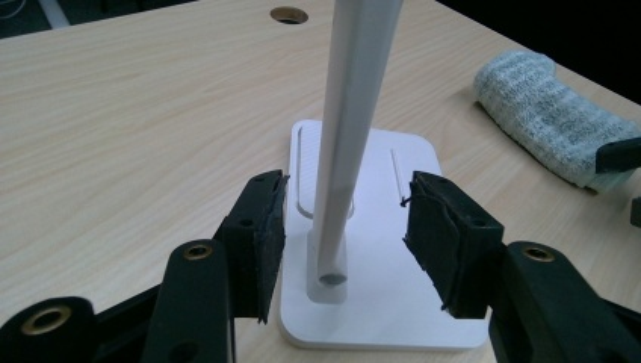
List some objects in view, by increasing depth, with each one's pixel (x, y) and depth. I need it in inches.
- white desk lamp: [351, 280]; 7.6 in
- gray cloth: [520, 91]; 11.6 in

